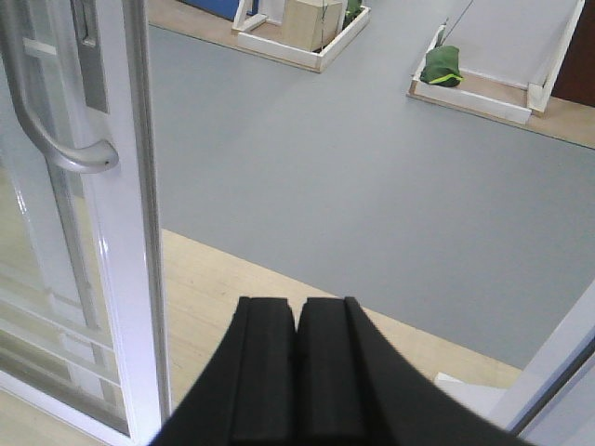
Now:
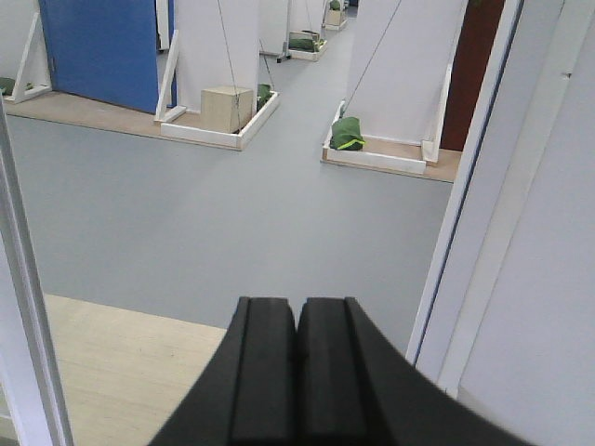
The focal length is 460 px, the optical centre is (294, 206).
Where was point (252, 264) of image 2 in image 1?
[317, 205]
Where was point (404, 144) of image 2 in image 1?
[508, 85]
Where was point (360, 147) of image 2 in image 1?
[456, 83]
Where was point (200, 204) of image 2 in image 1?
[270, 130]
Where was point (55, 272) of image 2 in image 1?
hidden
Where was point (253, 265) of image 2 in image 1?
[318, 206]
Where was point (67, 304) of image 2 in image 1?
hidden
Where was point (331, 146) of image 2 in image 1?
[422, 79]
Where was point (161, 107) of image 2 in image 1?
[240, 13]
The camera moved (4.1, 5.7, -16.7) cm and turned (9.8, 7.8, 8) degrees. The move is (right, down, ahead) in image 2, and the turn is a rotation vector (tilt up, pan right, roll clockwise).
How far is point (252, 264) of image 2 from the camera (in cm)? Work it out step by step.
In image 1: (317, 205)
Lens distortion: small
With the camera's turn undone = (317, 205) rotated by (-9.8, -7.8, -8) degrees = (259, 286)
Parallax in y = 286 - 264 = 22 px
Pixels from centre = 286 - 206 = 80 px
Depth = (focal length * move down - pixels from centre * move ahead) / parallax = (460 * 5.7 - 80 * (-16.7)) / 22 = (2622 - (-1336)) / 22 = 3958 / 22 = 179.9 cm
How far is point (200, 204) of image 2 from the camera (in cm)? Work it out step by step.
In image 1: (270, 130)
Lens distortion: small
With the camera's turn undone = (270, 130) rotated by (-9.8, -7.8, -8) degrees = (202, 217)
Parallax in y = 217 - 204 = 13 px
Pixels from centre = 217 - 206 = 11 px
Depth = (focal length * move down - pixels from centre * move ahead) / parallax = (460 * 5.7 - 11 * (-16.7)) / 13 = (2622 - (-183.7)) / 13 = 2805.7 / 13 = 215.8 cm
